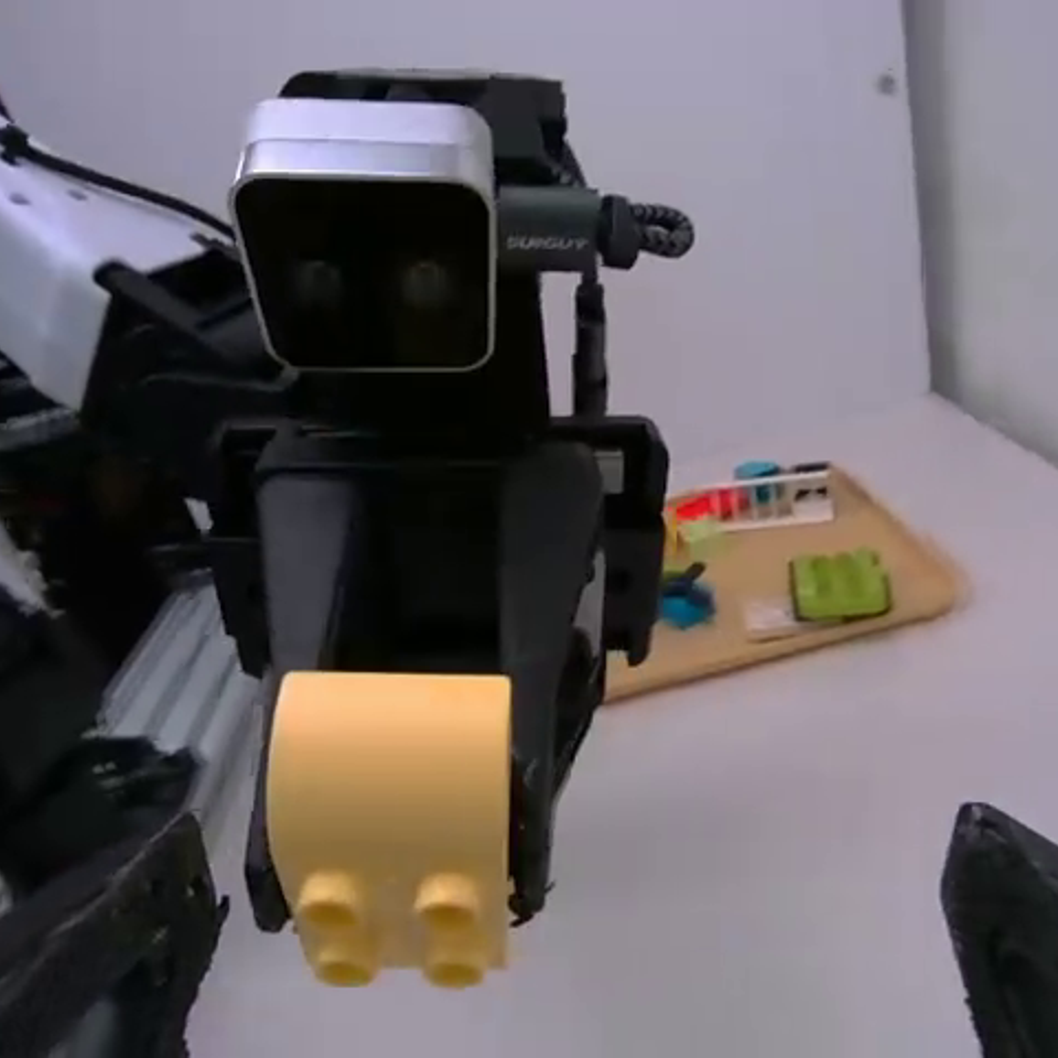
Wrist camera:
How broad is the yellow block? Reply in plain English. The real-world width of the yellow block is close to 32 mm.
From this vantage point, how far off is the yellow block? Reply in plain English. The distance from the camera to the yellow block is 113 mm.
